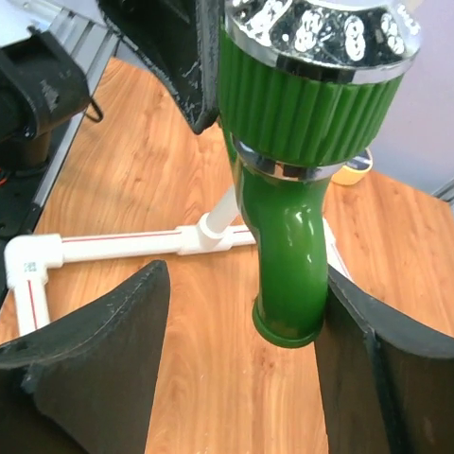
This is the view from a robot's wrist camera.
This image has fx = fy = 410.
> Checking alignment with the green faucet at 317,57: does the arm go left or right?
right
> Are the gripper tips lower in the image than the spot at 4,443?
no
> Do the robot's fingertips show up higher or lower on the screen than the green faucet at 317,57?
lower
